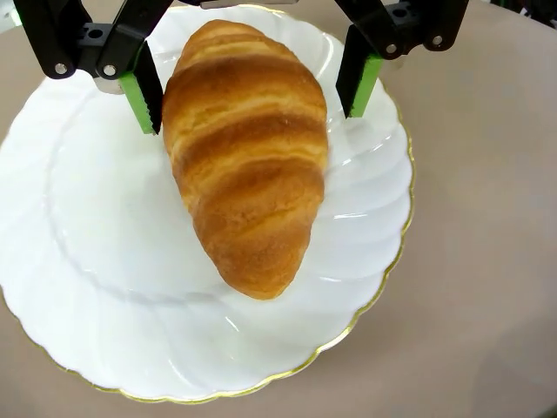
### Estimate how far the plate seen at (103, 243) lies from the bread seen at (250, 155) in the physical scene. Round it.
Somewhere around 0.08 m.

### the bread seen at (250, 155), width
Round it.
Around 0.06 m, I'd say.

